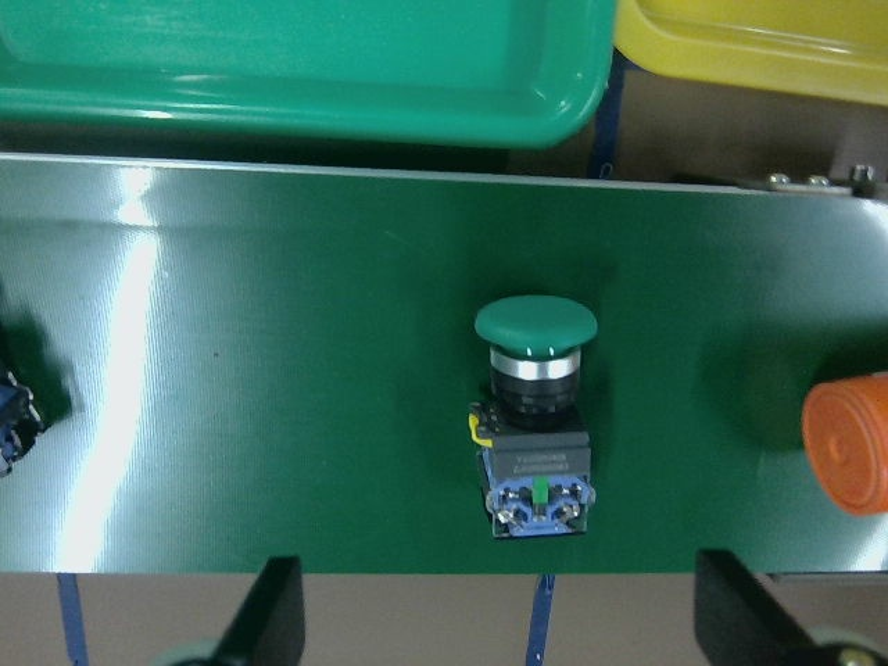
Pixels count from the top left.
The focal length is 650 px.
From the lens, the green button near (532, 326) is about 206 millimetres away.
